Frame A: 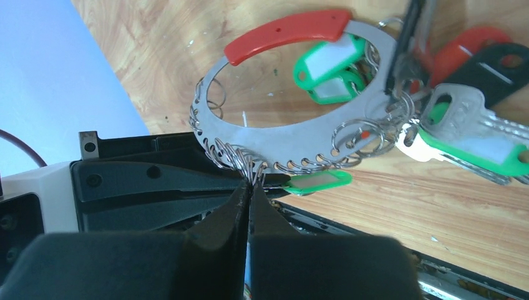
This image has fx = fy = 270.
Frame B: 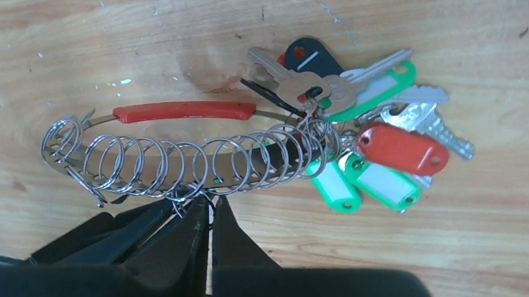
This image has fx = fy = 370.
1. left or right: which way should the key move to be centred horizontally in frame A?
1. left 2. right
1.
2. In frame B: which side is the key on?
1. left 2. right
2.
